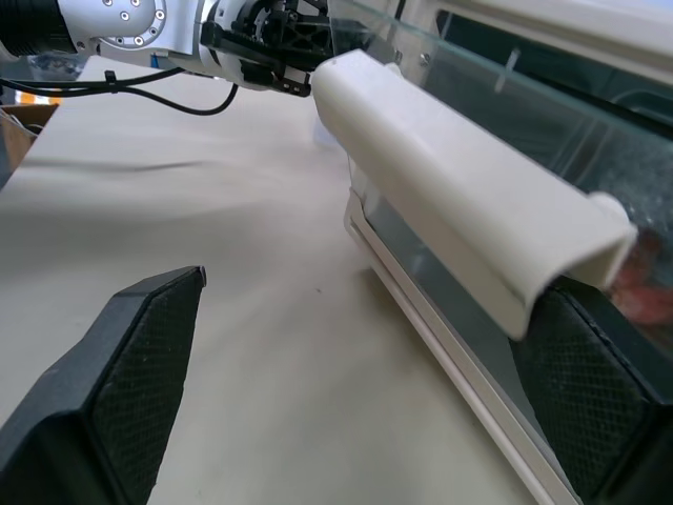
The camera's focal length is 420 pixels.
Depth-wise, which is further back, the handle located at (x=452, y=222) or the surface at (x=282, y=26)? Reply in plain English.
Looking at the handle located at (x=452, y=222) and the surface at (x=282, y=26), the one further back is the surface at (x=282, y=26).
